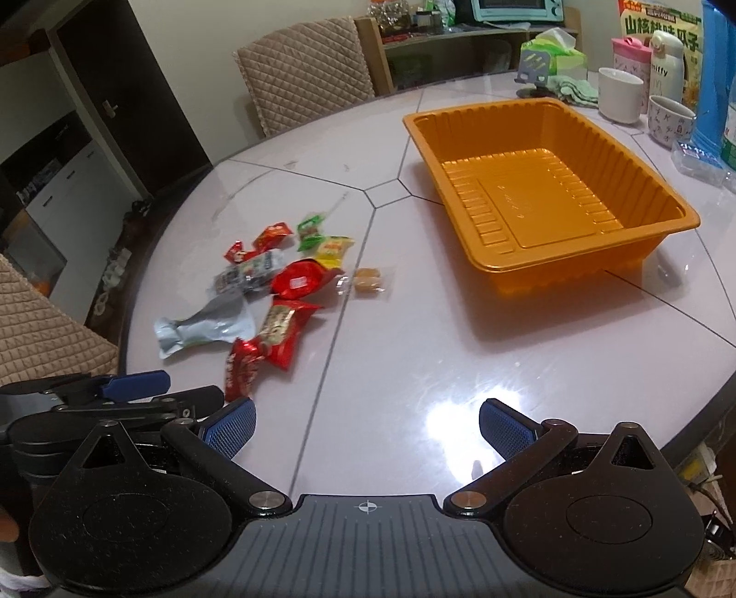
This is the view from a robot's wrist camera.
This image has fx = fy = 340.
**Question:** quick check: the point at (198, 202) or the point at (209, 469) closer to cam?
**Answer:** point at (209, 469)

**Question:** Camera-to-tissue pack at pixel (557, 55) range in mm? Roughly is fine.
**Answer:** 460

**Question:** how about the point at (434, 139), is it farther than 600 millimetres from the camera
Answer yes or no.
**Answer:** No.

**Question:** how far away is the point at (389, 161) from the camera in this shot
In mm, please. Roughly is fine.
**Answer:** 431

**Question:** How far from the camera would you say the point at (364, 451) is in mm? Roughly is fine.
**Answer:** 220

